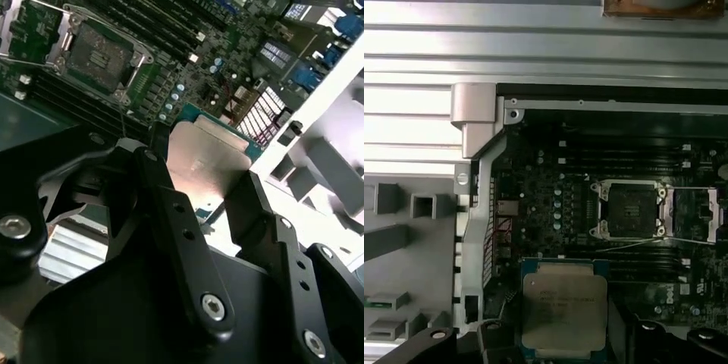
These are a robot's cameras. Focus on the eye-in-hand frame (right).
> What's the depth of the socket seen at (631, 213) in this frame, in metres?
about 0.367 metres
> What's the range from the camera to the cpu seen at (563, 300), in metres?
about 0.149 metres
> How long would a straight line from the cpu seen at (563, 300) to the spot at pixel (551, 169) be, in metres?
about 0.233 metres
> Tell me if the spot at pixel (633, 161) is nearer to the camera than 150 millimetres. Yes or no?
no
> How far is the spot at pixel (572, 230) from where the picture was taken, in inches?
about 14.3 inches
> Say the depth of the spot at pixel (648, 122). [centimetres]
about 29.8 centimetres
